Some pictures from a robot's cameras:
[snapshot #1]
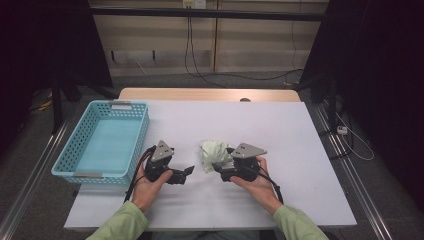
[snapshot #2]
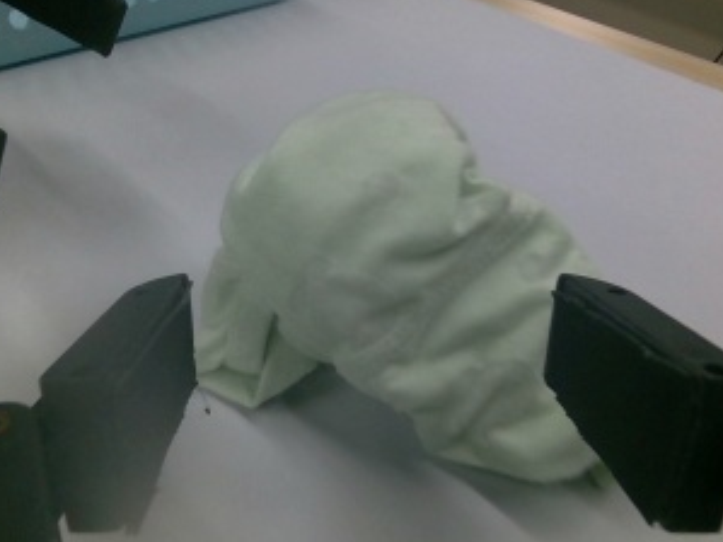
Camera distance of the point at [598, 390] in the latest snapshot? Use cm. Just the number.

8.5

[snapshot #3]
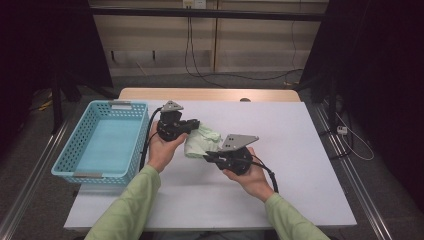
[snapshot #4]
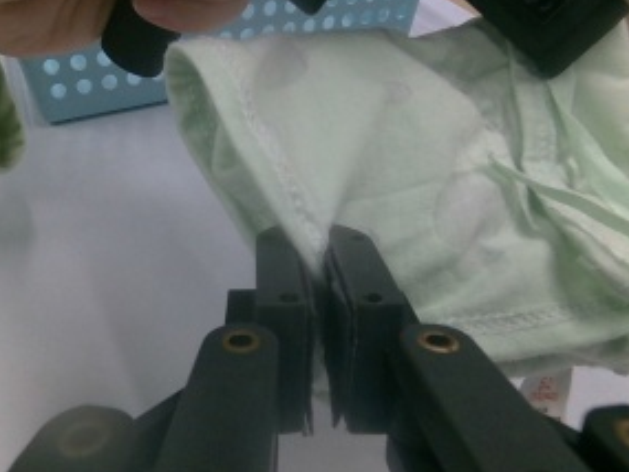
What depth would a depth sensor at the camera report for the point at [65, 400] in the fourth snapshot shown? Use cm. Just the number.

17.4

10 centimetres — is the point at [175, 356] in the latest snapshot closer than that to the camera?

nope

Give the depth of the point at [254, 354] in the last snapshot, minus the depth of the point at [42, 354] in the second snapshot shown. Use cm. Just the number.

-8.5

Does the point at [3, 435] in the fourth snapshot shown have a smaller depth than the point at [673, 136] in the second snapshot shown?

yep

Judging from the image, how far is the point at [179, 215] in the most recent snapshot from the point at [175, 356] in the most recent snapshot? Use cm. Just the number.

8.1

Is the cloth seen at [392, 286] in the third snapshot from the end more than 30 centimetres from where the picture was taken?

nope

